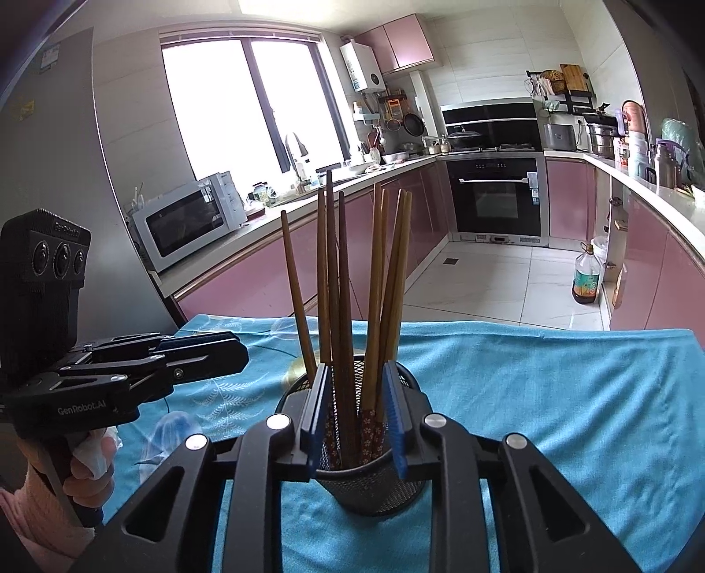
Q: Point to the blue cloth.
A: x=528, y=397
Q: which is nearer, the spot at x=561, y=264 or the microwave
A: The microwave.
